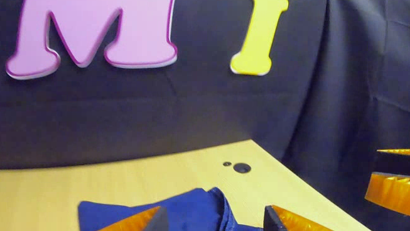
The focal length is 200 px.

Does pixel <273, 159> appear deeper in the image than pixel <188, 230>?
Yes
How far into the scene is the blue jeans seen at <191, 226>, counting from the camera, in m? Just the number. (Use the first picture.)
0.341
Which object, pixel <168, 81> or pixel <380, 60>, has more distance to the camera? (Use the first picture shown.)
pixel <380, 60>
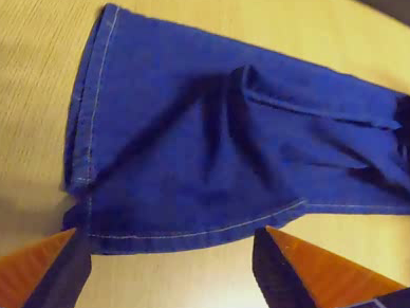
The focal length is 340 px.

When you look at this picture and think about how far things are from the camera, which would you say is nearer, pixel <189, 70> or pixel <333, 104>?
pixel <189, 70>
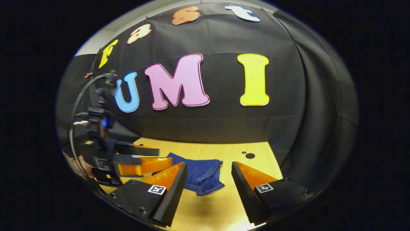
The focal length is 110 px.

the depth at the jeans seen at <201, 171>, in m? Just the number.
0.432
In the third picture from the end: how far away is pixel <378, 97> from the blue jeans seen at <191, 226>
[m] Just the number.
0.809
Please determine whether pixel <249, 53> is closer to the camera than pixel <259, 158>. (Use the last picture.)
Yes
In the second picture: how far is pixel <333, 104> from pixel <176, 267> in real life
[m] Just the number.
0.243
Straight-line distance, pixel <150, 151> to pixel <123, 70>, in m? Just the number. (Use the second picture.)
0.085
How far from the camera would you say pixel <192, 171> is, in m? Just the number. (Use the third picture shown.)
0.440
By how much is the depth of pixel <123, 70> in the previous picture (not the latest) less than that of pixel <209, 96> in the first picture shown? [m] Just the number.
0.232
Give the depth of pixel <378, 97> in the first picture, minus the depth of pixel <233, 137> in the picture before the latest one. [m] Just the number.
0.288
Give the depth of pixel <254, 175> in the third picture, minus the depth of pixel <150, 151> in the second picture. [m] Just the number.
-0.149
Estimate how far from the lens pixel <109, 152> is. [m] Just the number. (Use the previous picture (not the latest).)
0.238
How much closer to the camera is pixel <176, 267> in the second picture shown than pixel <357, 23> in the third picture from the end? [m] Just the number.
0.300
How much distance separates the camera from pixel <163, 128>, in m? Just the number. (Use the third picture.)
0.683
